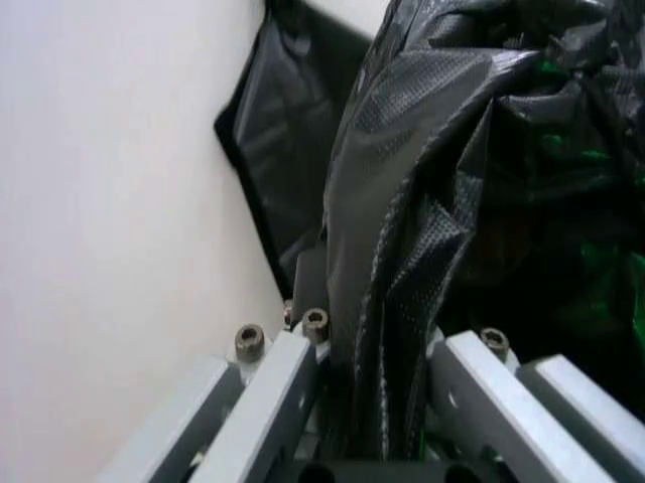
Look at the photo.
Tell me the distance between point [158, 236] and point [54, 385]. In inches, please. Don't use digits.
six inches
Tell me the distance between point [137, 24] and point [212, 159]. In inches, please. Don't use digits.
six inches
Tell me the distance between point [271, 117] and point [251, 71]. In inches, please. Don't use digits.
two inches
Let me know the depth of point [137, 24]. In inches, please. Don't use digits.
fifteen inches
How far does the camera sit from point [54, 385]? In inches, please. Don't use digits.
fourteen inches
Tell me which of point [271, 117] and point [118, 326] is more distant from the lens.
point [271, 117]
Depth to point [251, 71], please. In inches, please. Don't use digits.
eighteen inches
